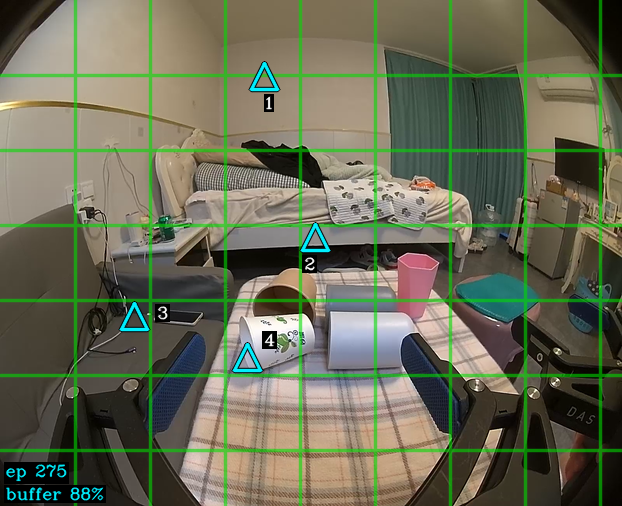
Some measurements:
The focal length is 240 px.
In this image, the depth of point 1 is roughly 216 cm.
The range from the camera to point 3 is 68 cm.
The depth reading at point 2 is 143 cm.
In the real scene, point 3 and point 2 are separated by 106 cm, point to point.
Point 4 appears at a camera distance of 29 cm.
